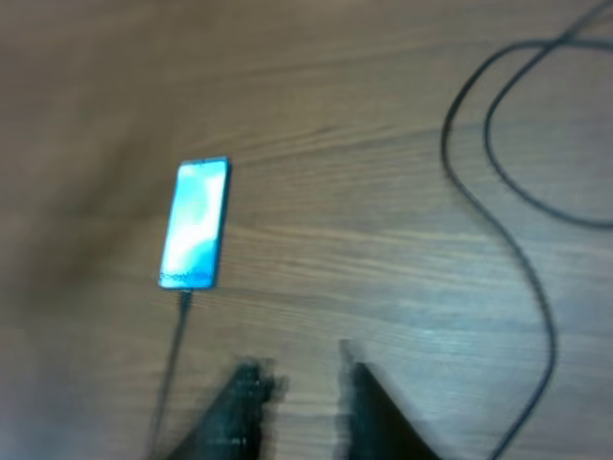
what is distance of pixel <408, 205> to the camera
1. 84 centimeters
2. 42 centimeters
2.
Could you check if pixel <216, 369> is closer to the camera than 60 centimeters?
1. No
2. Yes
2.
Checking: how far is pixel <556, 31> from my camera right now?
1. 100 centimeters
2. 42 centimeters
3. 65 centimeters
2.
